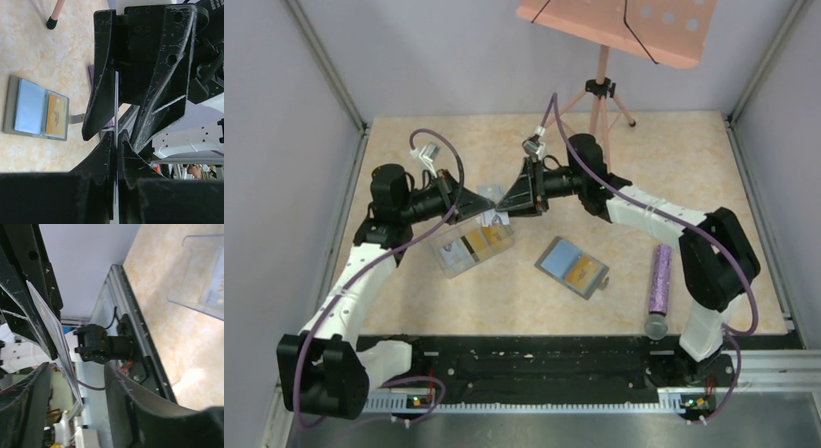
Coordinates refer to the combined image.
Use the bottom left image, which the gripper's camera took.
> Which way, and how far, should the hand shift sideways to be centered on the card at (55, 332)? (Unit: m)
Left 0.015 m.
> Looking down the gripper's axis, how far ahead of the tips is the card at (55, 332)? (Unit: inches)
0.5 in.
